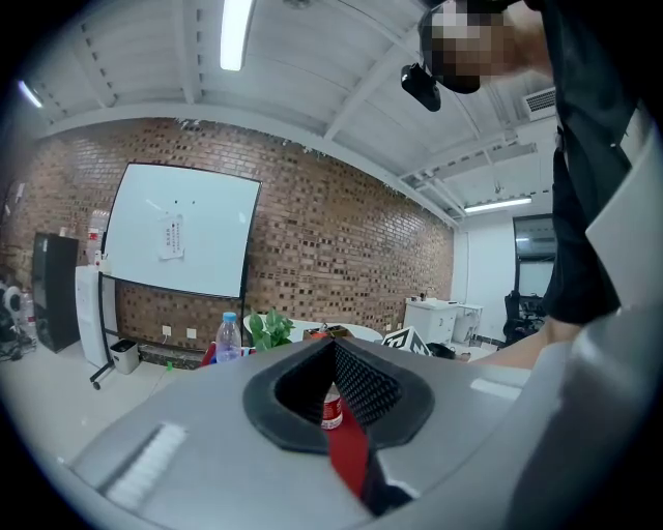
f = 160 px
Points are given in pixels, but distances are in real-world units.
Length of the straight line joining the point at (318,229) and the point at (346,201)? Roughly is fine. From the point at (318,229) to the point at (346,201) it is 52 centimeters.
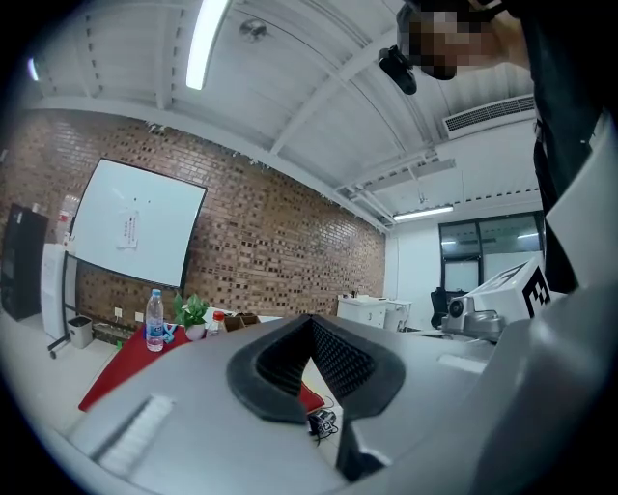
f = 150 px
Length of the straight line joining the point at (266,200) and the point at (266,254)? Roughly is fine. From the point at (266,200) to the point at (266,254) it is 70 centimeters.
